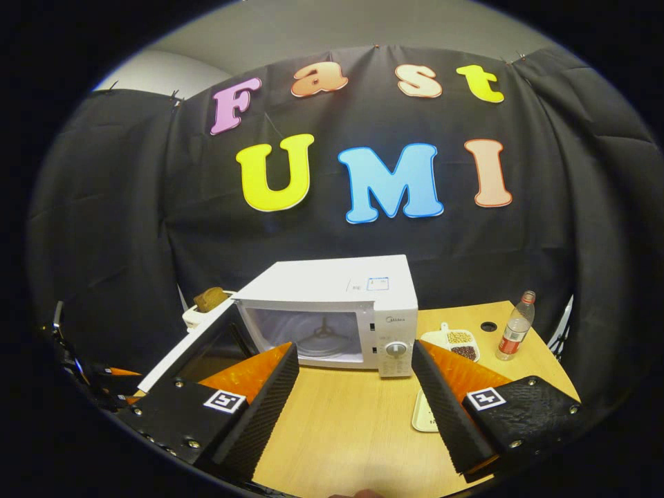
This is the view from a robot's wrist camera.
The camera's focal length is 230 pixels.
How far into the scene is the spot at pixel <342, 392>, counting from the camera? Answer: Approx. 405 millimeters
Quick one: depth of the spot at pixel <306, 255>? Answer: Approx. 784 millimeters
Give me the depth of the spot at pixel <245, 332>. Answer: Approx. 486 millimeters
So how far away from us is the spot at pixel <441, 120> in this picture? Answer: Approx. 578 millimeters
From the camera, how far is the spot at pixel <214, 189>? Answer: Approx. 789 millimeters
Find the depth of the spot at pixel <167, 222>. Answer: Approx. 818 millimeters
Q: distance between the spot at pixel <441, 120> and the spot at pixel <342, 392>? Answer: Approx. 974 millimeters
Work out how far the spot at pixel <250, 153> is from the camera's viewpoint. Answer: Approx. 734 millimeters
